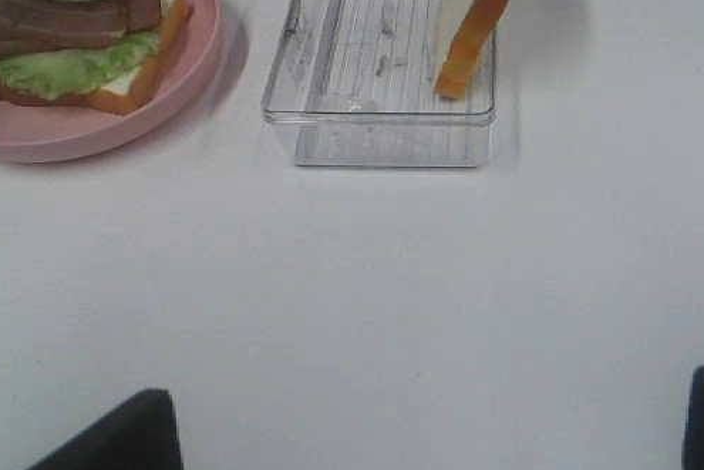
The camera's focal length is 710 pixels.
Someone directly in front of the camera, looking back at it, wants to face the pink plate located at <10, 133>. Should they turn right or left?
Right
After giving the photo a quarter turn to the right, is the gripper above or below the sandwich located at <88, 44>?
Below
